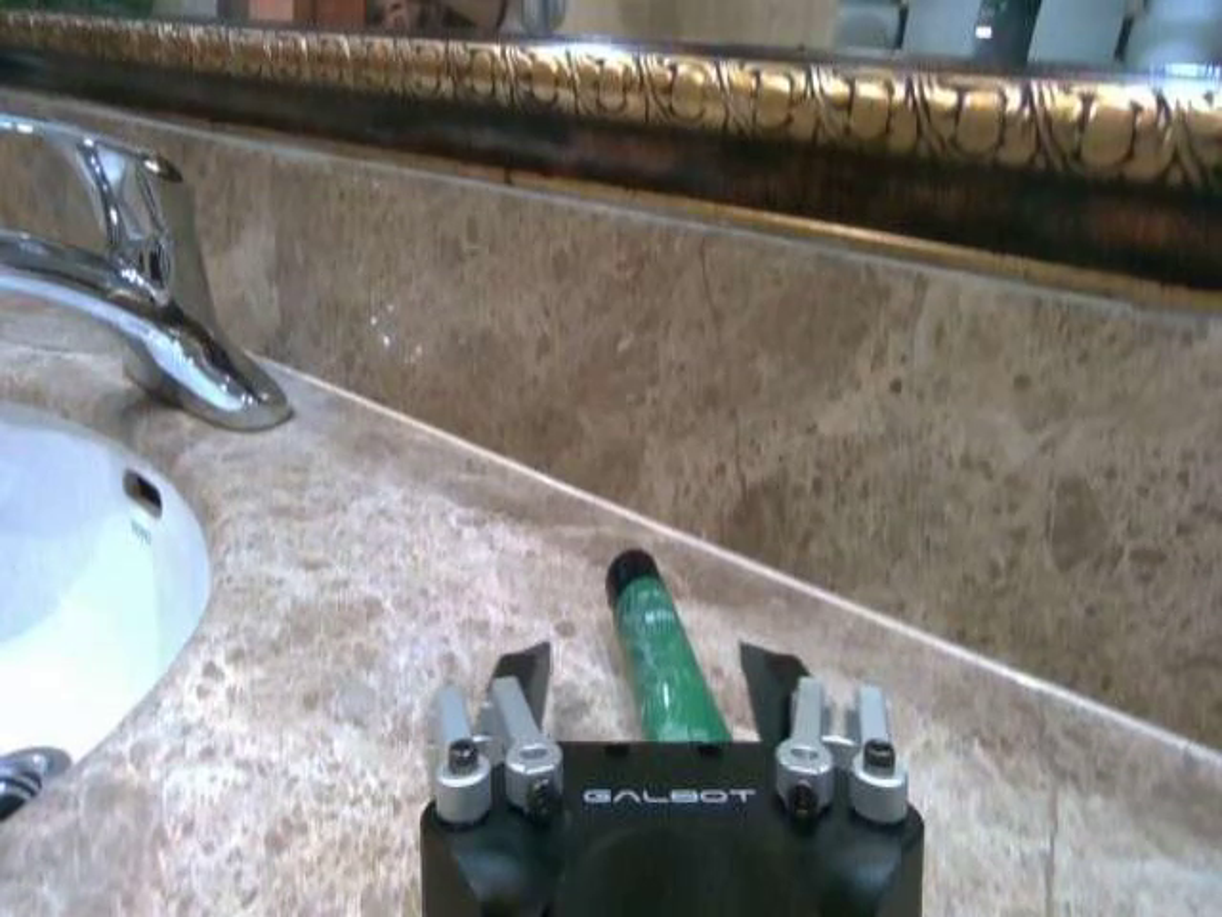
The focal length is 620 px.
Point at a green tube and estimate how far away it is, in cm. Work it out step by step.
Pixel: (661, 652)
Endpoints: (627, 666), (689, 640)
Size in the image = sqrt((689 - 627)^2 + (666 - 640)^2) = 67 px
Actual size: about 2.4 cm
Depth = focal length * actual size / size in the image = 620 * 2.4 / 67 = 22.2 cm
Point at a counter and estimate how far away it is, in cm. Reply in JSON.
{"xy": [344, 575], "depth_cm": 27.8}
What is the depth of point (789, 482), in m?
0.300
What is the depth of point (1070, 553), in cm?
25.0
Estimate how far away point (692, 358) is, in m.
0.311
